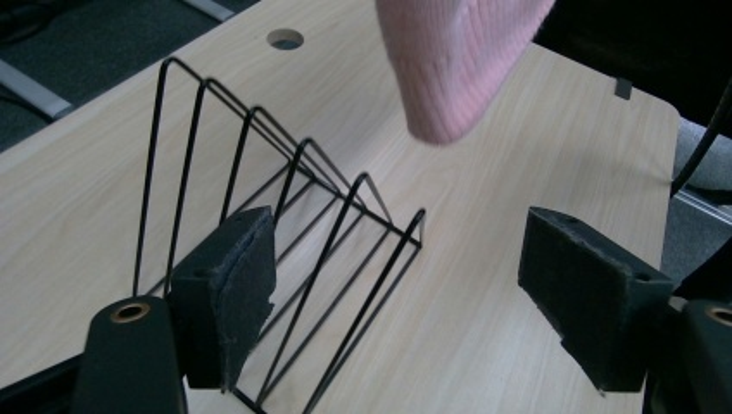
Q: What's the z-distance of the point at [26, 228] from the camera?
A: 12.7 in
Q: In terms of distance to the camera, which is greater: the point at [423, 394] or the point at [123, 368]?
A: the point at [423, 394]
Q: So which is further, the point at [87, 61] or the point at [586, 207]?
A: the point at [87, 61]
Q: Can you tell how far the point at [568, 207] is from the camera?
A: 16.1 in
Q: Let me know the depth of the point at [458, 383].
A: 11.7 in
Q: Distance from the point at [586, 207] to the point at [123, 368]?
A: 17.9 in
